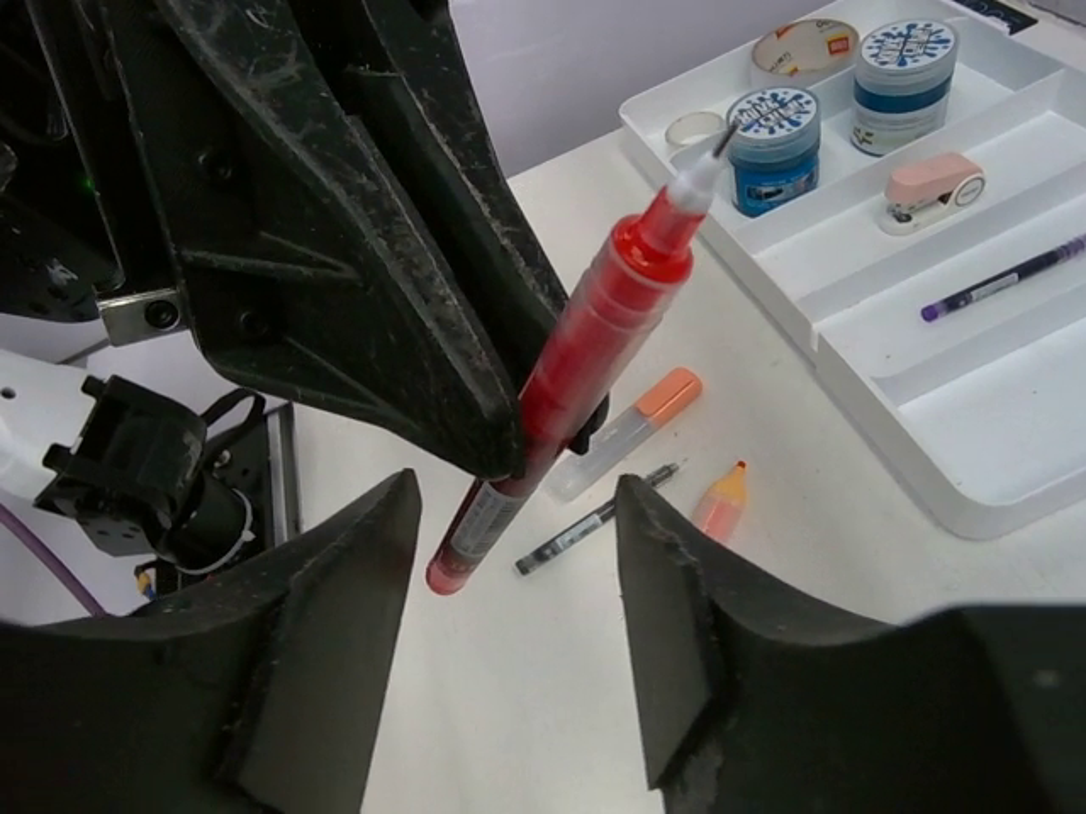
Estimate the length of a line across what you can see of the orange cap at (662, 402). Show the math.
Actual size ~ 4.2 cm
Opposite edges: (645, 417), (695, 375)
Size in pixels = sqrt((695 - 645)**2 + (417 - 375)**2) = 65 px
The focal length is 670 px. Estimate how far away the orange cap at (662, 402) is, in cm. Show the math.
Distance from the camera = focal length * actual size / size in pixels = 670 * 4.2 / 65 = 43.3 cm
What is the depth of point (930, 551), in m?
0.342
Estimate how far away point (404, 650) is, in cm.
39.8
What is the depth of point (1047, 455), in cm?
35.0
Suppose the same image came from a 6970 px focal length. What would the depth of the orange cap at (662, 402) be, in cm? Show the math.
Distance from the camera = focal length * actual size / size in pixels = 6970 * 4.2 / 65 = 450.4 cm
